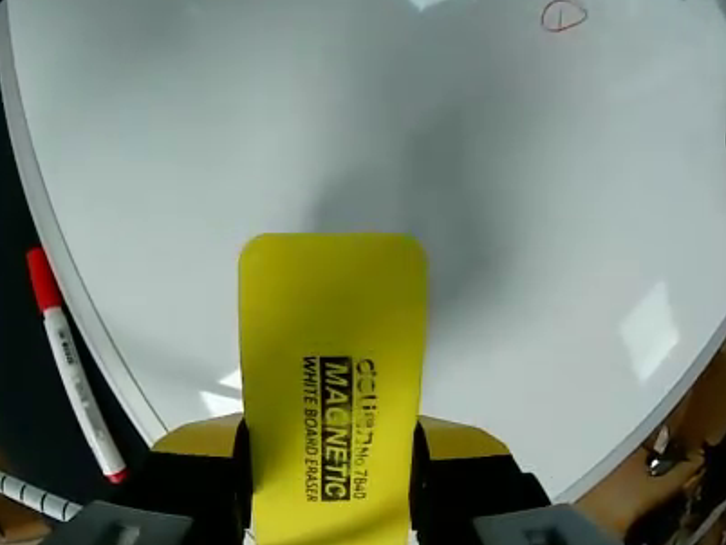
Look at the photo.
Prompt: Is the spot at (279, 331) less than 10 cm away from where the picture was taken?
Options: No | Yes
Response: Yes

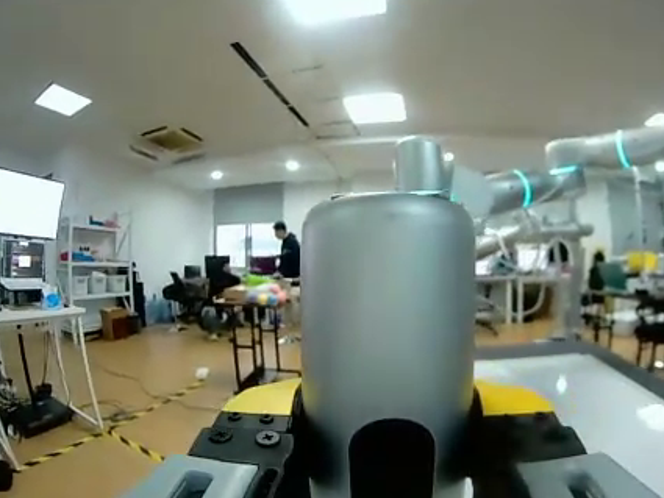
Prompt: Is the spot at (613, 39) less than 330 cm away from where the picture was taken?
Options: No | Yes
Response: Yes

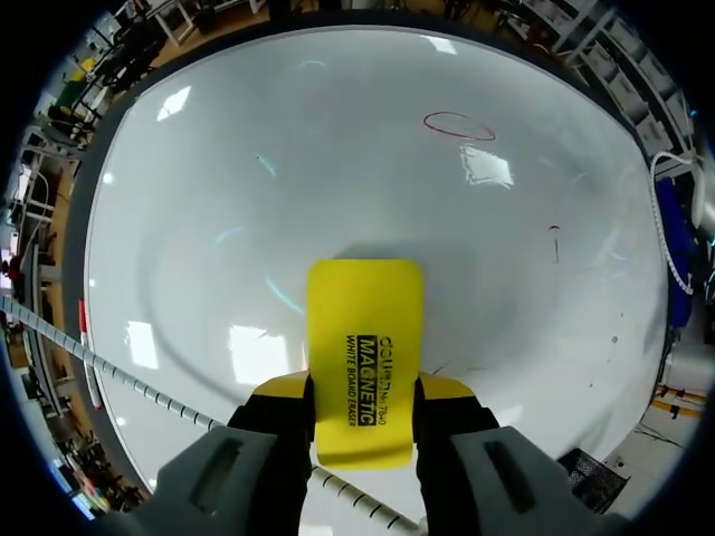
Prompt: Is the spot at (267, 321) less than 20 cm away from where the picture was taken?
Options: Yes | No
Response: Yes

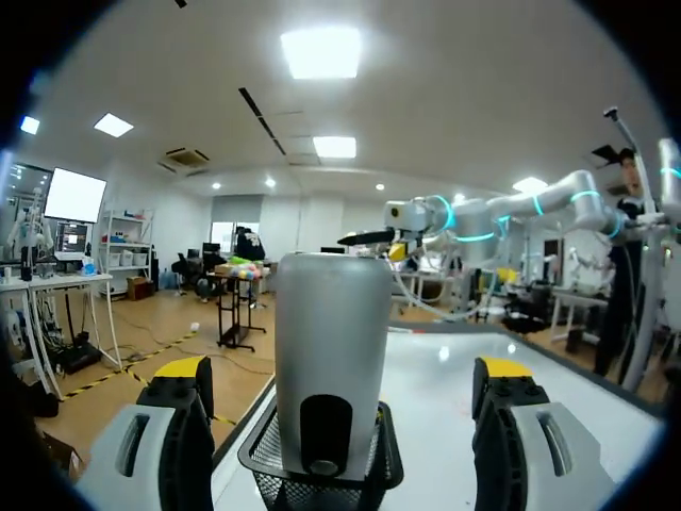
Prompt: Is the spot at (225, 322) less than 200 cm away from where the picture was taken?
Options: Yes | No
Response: No

